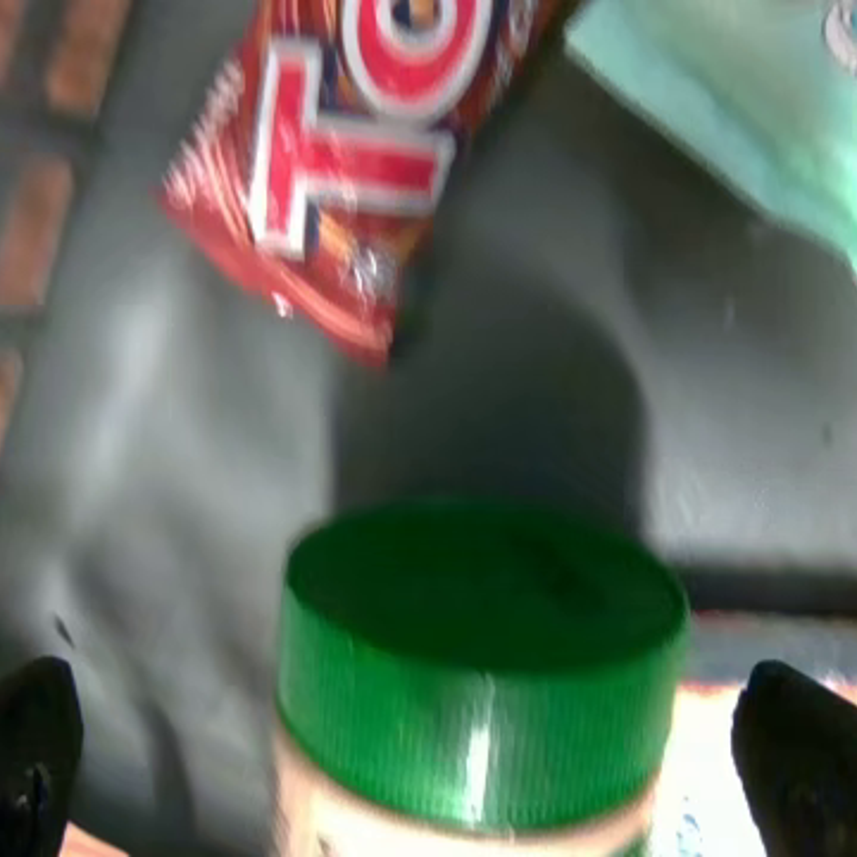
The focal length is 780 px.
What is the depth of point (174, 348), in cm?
16.1
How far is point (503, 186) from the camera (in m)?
0.143
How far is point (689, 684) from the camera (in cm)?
13.6
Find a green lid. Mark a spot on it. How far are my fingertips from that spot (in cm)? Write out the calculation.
Where the fingertips would meet: at (393, 704), depth ≈ 9.5 cm
Green lid: at (482, 643), depth ≈ 10.7 cm
Ahead = object depth − fingertip depth = 10.7 − 9.5 = 1.2 cm
Right of the fingertips ≈ 1.2 cm
Down from the fingertips ≈ -0.4 cm
Total distance = √(ahead² + right² + down²) = √(1.2² + 1.2² + (-0.4)²) = 1.7 cm
